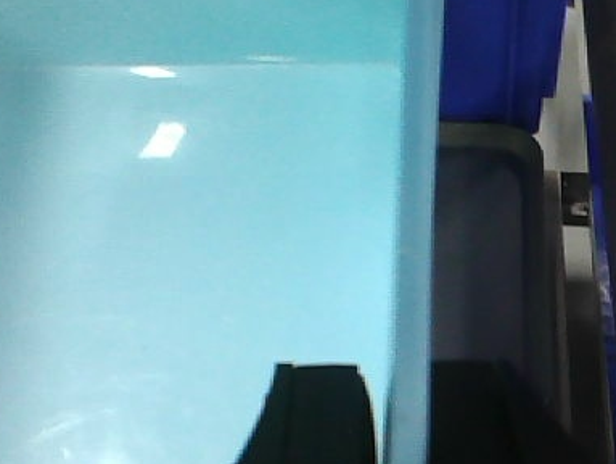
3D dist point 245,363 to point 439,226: 26.5 cm
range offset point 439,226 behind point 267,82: 21.5 cm
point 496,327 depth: 44.0 cm
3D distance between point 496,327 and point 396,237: 34.1 cm
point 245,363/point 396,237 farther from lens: point 245,363
